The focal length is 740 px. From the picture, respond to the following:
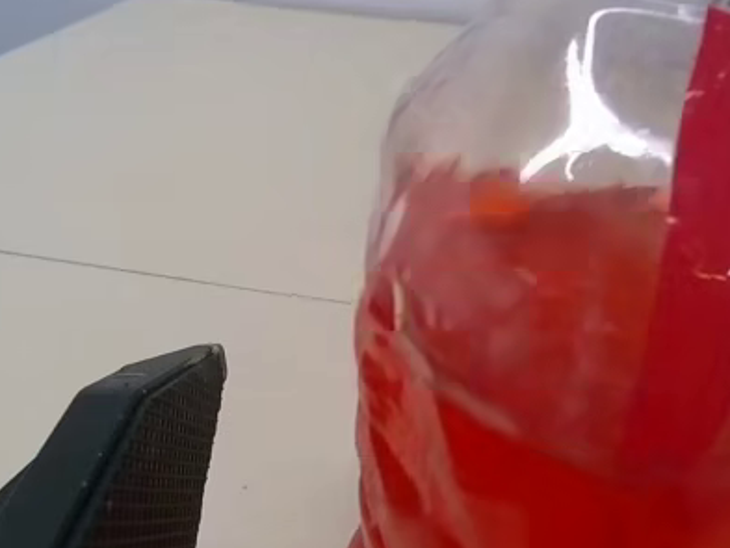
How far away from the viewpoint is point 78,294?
10.78 inches

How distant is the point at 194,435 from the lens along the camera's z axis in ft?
0.293

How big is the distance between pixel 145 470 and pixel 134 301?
0.205 metres

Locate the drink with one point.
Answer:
(597,489)

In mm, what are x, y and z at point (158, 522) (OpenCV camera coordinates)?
(-21, 26, 76)

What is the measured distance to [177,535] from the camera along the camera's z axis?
82 mm

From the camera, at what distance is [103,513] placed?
64 mm

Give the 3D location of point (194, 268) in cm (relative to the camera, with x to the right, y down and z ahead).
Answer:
(-6.6, -0.2, 28.9)

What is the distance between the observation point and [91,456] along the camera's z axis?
0.067 m

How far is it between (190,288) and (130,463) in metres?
0.212

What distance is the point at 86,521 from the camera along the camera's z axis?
0.204ft

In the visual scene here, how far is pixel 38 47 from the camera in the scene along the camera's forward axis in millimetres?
536

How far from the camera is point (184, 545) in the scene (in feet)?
0.274
